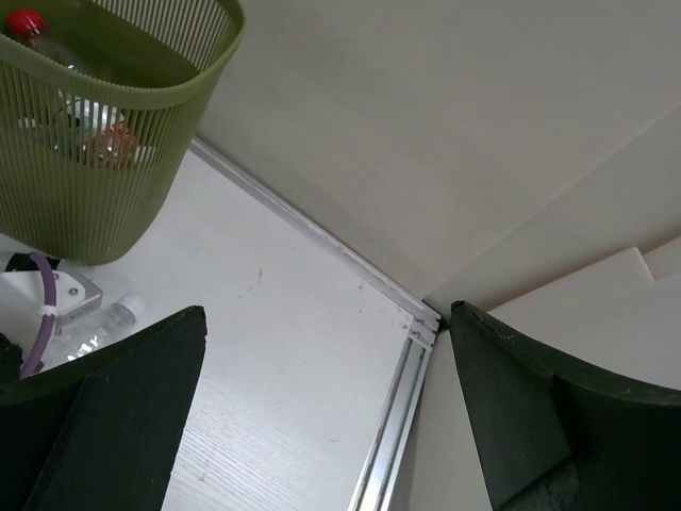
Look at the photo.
I'd like the distance from the camera to the spot at (651, 177). Roughly is fine. Around 50 cm.
The red cap located at (23, 21) is how far from the camera? Roughly is fine. Around 44 cm.
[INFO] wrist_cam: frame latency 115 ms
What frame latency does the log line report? The log line reports a frame latency of 115 ms.
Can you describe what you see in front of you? I'm looking down at a white surface edged with metal rails, with pale panels along the far side and on the right. A green slatted basket holding some discarded items stands at the upper left, and a clear plastic bottle lies below it near a purple cable. Two dark gripper fingers reach in from the bottom corners.
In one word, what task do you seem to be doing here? Tidying
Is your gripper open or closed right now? It's open
